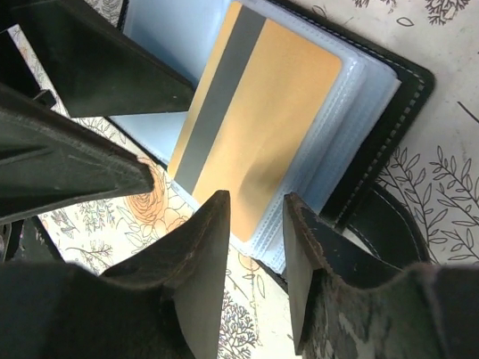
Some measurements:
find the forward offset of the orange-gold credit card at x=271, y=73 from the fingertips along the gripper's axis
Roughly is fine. Around 3 cm forward.
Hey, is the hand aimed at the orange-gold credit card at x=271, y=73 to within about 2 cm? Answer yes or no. no
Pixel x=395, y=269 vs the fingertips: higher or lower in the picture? In the picture, pixel x=395, y=269 appears lower than the fingertips.
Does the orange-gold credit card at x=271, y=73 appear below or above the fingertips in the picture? In the picture, the orange-gold credit card at x=271, y=73 is above the fingertips.
